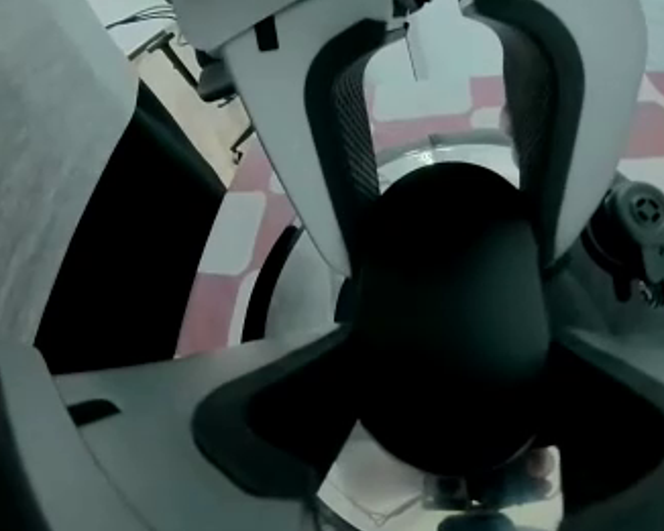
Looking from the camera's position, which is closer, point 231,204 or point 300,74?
point 300,74

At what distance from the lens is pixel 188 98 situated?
1.859 meters

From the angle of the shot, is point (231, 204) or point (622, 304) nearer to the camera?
point (622, 304)

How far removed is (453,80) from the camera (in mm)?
226

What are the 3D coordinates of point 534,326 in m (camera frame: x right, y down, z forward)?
(0.065, 0.024, 0.090)

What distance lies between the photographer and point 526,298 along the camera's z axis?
93mm

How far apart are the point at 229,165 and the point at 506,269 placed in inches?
62.88

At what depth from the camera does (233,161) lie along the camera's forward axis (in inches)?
59.47

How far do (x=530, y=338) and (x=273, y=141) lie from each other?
0.339ft

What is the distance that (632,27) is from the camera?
0.033 m

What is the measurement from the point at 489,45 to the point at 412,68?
346 mm

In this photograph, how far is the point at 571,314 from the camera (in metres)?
0.098

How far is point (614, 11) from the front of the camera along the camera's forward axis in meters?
0.033

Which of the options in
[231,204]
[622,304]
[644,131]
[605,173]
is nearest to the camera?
[605,173]

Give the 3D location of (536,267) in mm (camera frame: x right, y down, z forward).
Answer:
(71, 4, 94)

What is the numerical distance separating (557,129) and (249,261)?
0.707 feet

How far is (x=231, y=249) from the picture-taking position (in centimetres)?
25.1

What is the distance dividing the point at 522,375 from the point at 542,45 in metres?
0.099

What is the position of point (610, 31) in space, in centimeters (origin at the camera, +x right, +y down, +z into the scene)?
(6.0, -5.2, 3.7)

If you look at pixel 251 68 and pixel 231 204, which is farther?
pixel 231 204

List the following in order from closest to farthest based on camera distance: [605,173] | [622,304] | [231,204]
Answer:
[605,173], [622,304], [231,204]

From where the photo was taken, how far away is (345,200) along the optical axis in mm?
102

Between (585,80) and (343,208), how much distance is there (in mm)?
82
